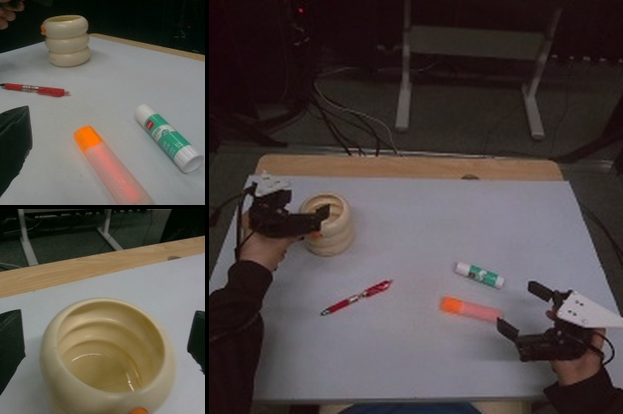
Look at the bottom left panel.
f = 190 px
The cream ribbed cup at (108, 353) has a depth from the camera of 21 cm.
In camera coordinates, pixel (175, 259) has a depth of 43 cm.
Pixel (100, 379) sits 21 cm from the camera.
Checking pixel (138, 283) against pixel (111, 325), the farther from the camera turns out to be pixel (138, 283).
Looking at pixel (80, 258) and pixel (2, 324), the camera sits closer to pixel (2, 324).
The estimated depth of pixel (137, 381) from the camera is 20 cm.
